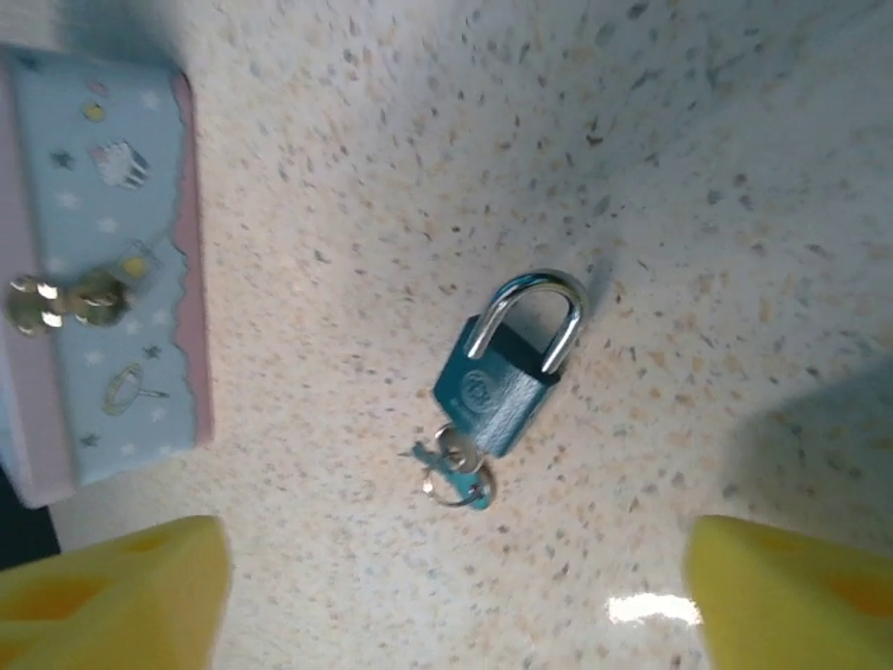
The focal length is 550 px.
Up or down, going by the wrist camera, to point the end effector at the padlock at pixel (x=509, y=374)? Answer in a sentence.
Judging by the wrist camera, the tool tip reaches alignment with the padlock at pixel (x=509, y=374) by moving up.

how far is the hand from the key at pixel (x=449, y=468) at the finger tips
I need it in millimeters. No need to be exact. Answer in a sentence.
The gap from the gripper tips to the key at pixel (x=449, y=468) is around 56 millimeters.

How much approach distance remains between the fingertips and the padlock at pixel (x=509, y=374) (millimeters)? No need to be exact. Answer in a sentence.
Moving straight along its axis, the tool tip reaches the level of the padlock at pixel (x=509, y=374) after 35 millimeters.

Is the padlock at pixel (x=509, y=374) leftwards compared to the claw? (yes/no)
no

